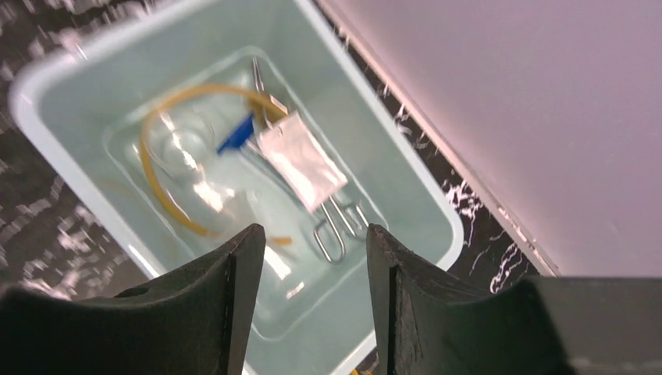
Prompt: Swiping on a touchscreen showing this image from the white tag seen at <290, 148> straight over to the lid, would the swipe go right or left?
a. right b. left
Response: a.

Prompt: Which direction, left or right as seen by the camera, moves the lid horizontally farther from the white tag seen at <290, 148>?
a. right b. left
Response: a.

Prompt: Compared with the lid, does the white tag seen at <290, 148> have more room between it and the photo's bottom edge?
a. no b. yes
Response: a.

